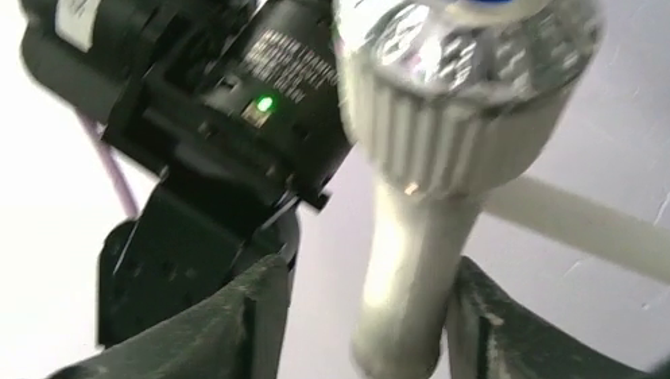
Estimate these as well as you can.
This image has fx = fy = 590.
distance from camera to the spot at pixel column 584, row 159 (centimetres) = 59.4
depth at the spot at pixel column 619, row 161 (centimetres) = 59.0
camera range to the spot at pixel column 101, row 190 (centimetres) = 66.8
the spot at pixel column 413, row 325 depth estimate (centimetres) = 11.8
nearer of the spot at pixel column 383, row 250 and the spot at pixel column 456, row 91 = spot at pixel column 456, row 91
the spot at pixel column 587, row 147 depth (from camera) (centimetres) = 59.5
